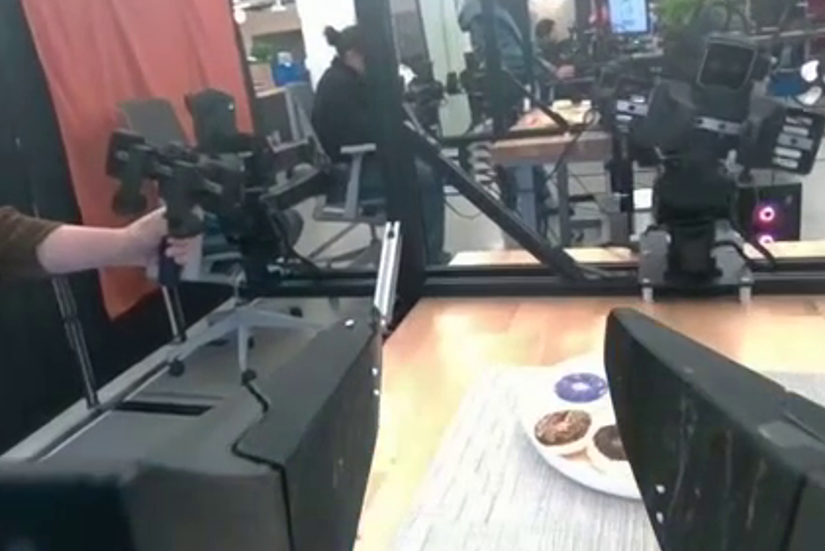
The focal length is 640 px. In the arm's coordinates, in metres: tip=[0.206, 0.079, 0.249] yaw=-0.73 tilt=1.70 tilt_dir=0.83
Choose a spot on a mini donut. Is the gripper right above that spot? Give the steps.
Mini donut: at (559, 432)
Where the gripper would land: below the picture
Offset right in the picture ≈ 0.064 m
Offset up in the picture ≈ 0.354 m
Picture right, in the arm's axes = (cos(yaw), sin(yaw)) = (cos(-0.73), sin(-0.73)) = (0.745, -0.667)
Picture up, in the arm's axes = (-sin(yaw), cos(yaw)) = (0.667, 0.745)
Move = offset right × picture right + offset up × picture up = 0.064 × (0.745, -0.667) + 0.354 × (0.667, 0.745) = (0.284, 0.221) m
New position = tip + move = (0.206, 0.079) + (0.284, 0.221) = (0.490, 0.300) m
Length of the move = √(0.284² + 0.221²) = 0.360 m
Lined up (within 0.02 m)? 0.360 ≥ 0.02, so no
